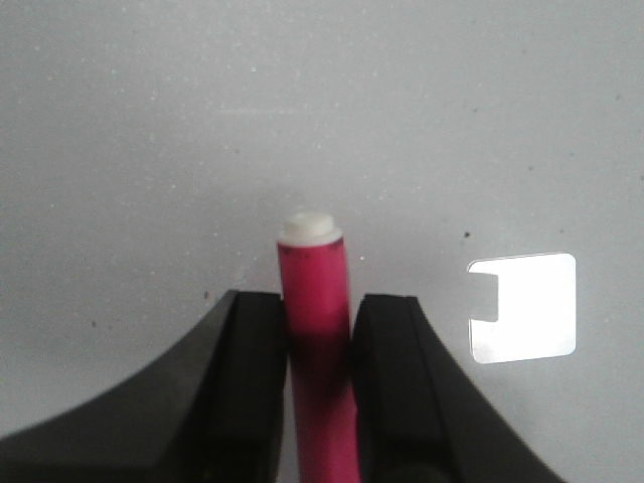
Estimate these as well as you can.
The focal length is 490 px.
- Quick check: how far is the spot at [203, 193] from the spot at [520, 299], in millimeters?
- They're about 86 millimeters apart.
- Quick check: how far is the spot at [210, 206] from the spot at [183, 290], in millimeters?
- They're about 23 millimeters apart.
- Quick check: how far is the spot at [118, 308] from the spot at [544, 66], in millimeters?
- They're about 122 millimeters apart.
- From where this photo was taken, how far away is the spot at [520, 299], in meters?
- Approximately 0.130 meters.
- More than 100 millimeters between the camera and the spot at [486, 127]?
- yes
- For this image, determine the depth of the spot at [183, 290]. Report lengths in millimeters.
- About 126 millimeters.
